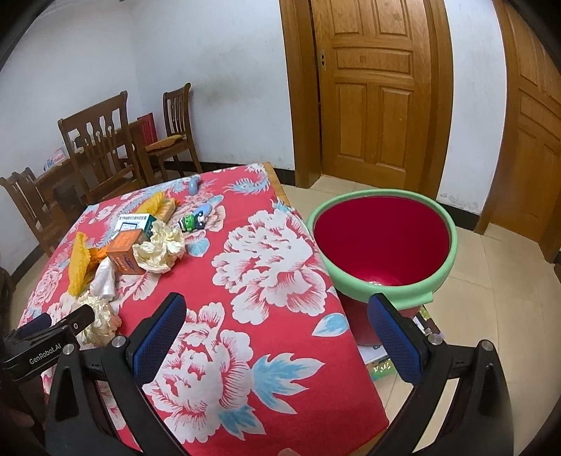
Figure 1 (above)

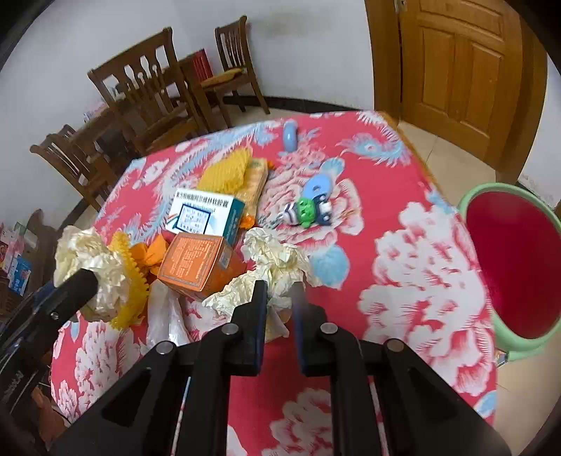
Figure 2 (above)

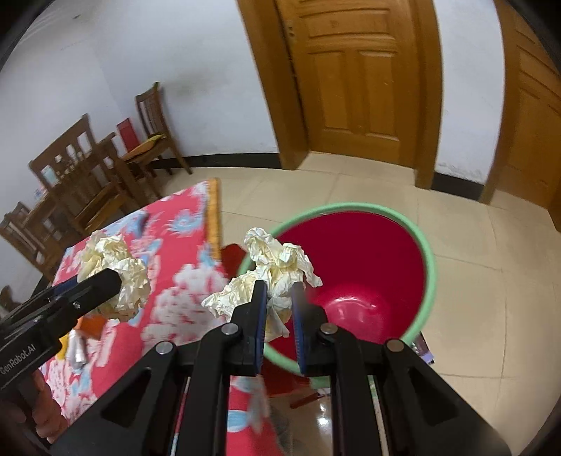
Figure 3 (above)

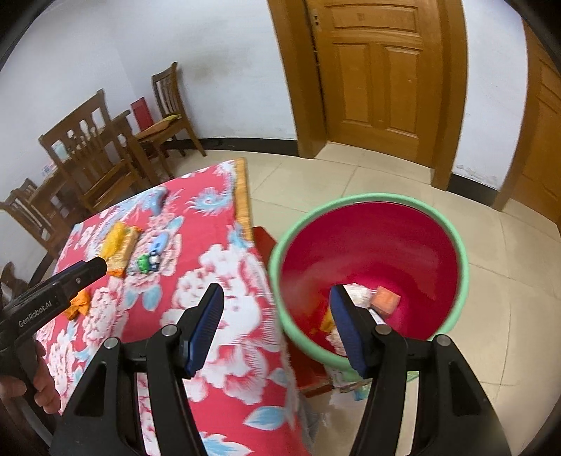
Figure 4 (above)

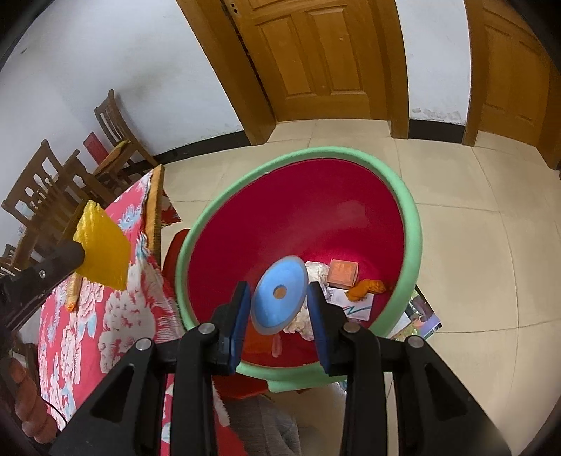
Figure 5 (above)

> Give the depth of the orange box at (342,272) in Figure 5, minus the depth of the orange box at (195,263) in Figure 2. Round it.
0.22 meters
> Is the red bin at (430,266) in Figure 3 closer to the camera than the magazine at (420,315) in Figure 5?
yep
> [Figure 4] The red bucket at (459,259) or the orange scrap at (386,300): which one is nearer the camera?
the red bucket
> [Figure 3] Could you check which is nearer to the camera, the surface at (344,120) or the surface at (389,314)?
the surface at (389,314)
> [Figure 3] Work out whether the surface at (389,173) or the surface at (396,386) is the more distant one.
the surface at (389,173)
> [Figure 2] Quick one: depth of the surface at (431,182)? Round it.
0.19 meters
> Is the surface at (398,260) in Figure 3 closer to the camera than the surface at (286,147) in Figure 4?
yep
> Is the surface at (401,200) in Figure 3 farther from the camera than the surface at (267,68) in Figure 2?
nope
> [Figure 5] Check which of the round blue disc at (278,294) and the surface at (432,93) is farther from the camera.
the surface at (432,93)
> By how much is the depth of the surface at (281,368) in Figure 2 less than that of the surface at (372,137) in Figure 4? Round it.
1.13 meters
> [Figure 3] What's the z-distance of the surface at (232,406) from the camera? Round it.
0.14 meters
